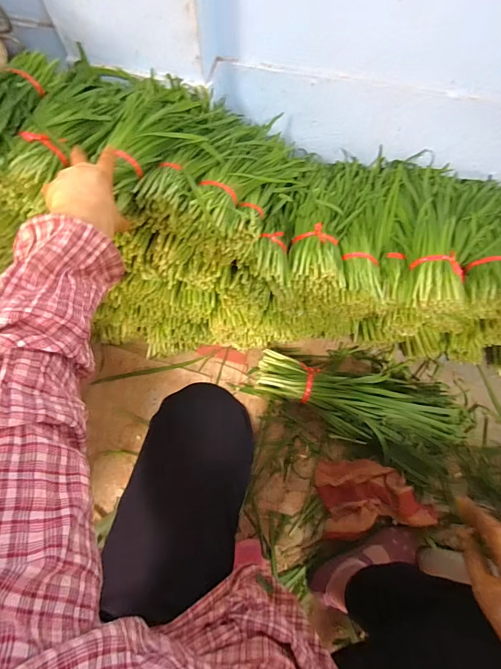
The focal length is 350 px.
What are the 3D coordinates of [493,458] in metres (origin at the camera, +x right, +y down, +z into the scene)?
(0.546, 0.278, 0.794)

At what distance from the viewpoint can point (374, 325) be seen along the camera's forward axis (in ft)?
2.67

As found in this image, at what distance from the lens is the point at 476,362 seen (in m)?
0.84

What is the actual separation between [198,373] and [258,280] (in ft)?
1.02

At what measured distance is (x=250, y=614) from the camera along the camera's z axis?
14.68 inches

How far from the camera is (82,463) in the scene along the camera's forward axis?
23.1 cm

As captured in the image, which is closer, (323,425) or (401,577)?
(401,577)

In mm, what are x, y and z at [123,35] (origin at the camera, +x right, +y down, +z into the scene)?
(-226, -533, 630)

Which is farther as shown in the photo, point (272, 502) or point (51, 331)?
point (272, 502)

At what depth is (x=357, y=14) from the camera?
0.59 meters

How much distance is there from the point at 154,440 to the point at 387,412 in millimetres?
515

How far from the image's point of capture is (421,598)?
2.032 ft

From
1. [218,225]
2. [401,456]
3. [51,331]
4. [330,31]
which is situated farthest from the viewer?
[401,456]

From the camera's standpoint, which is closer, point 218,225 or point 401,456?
point 218,225

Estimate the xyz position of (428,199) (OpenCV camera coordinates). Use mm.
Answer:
(381, -288, 756)

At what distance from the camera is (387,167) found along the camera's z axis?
0.83 metres

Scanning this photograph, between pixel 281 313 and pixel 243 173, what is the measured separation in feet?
0.91

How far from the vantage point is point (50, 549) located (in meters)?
0.18

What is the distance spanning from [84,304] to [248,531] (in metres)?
0.64

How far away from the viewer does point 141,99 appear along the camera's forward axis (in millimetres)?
632

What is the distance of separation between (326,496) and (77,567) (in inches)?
26.53

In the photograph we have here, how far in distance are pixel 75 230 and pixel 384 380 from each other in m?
0.68

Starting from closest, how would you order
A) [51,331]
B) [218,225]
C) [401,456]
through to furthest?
[51,331], [218,225], [401,456]
